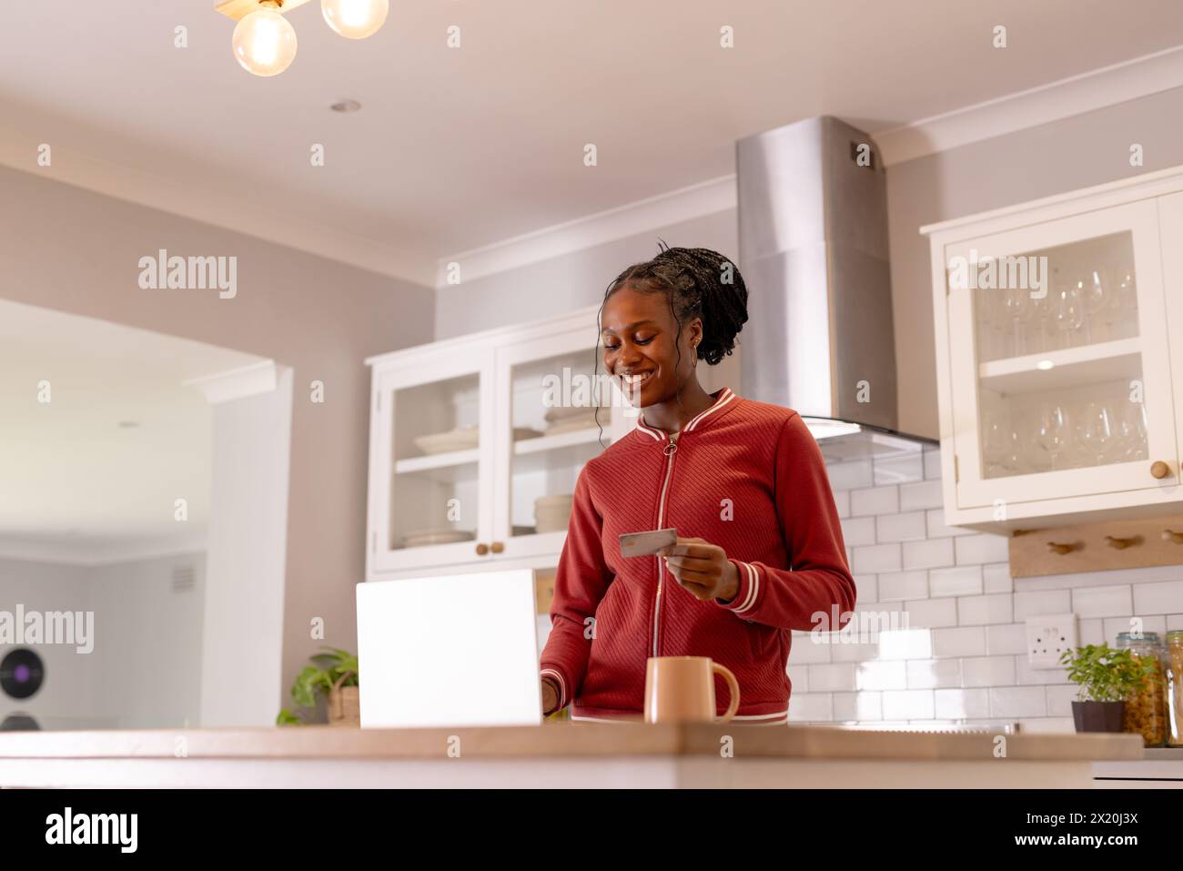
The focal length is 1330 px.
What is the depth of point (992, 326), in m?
3.041
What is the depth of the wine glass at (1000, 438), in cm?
298.0
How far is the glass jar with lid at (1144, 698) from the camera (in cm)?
275.0
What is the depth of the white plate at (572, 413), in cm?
377.3
